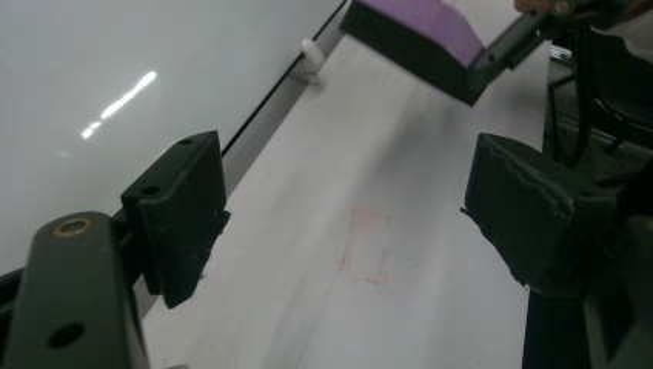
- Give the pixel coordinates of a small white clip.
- x=311, y=57
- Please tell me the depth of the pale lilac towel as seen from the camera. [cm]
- not in this picture
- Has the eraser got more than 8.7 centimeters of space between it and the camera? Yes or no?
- yes
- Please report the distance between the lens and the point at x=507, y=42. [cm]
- 16.3 centimeters
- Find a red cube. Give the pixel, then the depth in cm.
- not in this picture
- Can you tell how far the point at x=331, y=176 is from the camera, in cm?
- 22.6 centimeters
